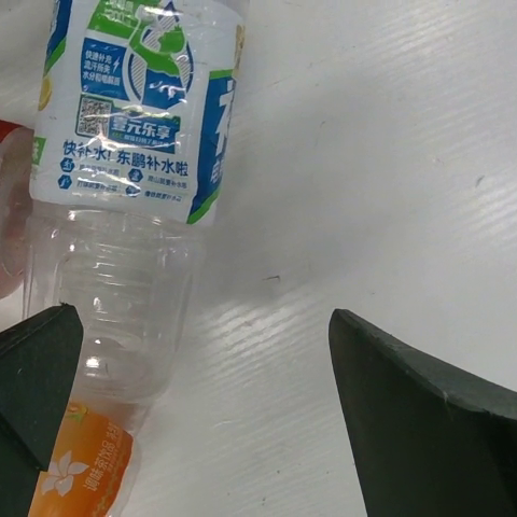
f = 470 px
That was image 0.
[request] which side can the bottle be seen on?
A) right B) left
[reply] B)
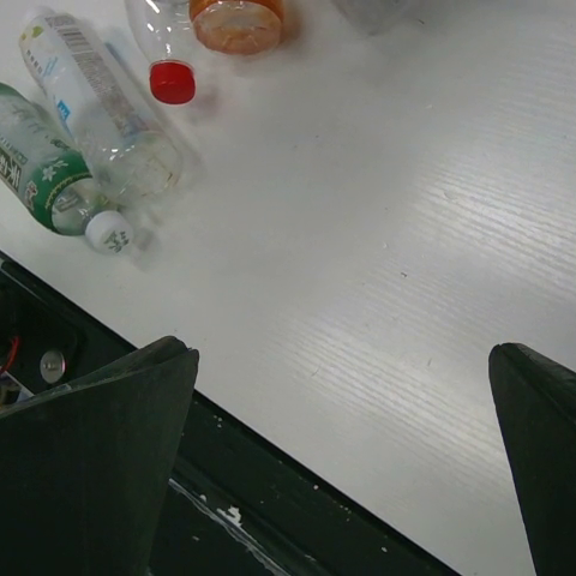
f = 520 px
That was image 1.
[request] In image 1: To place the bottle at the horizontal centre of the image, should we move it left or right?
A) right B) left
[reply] A)
